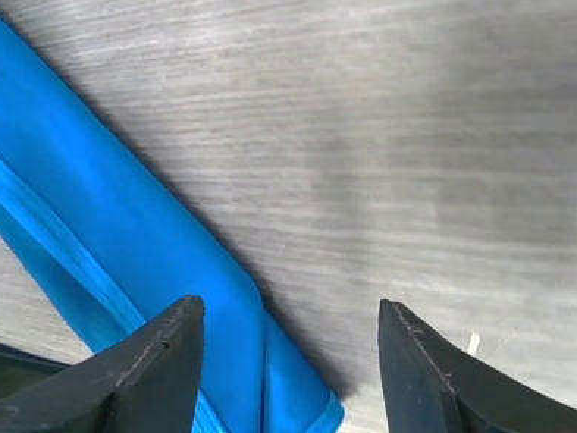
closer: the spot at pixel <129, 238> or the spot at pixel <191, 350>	the spot at pixel <191, 350>
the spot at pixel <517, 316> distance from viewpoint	0.17 m
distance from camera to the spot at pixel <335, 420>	0.21 m
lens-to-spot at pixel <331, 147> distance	0.18 m
